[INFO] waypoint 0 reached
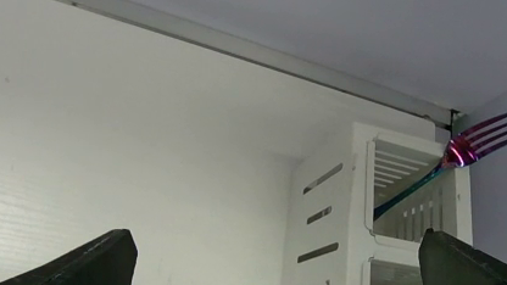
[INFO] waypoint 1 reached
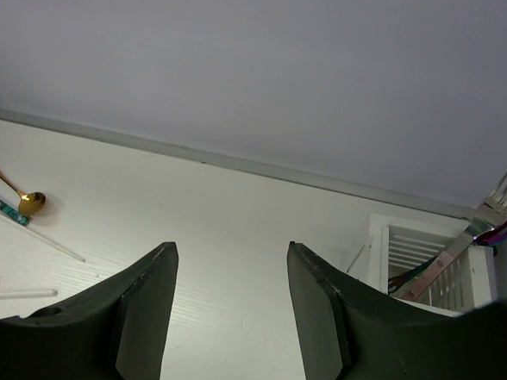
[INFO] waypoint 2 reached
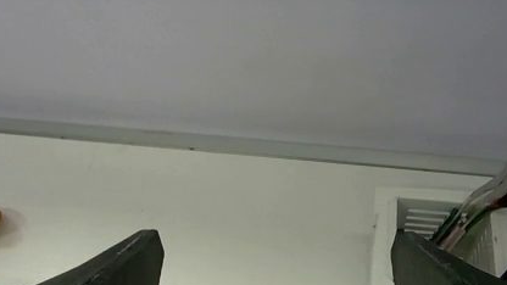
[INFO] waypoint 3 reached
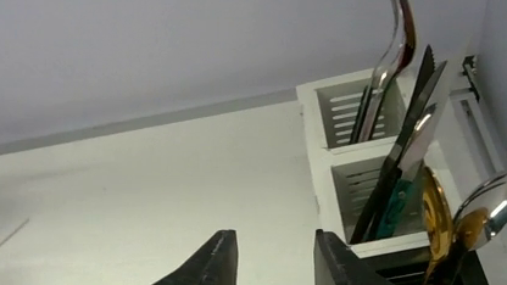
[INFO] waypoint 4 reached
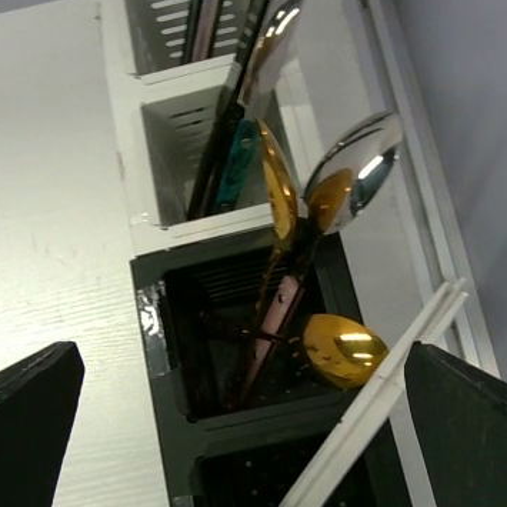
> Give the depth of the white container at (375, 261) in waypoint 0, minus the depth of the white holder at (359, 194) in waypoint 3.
-3.6 in.
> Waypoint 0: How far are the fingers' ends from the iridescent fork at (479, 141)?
~10.9 in.
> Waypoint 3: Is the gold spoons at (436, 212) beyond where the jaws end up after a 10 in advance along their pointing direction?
No.
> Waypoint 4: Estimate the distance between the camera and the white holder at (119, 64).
~12.4 in.
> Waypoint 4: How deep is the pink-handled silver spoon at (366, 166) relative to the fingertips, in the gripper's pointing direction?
~4.5 in.
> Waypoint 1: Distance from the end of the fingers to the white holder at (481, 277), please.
~11.0 in.
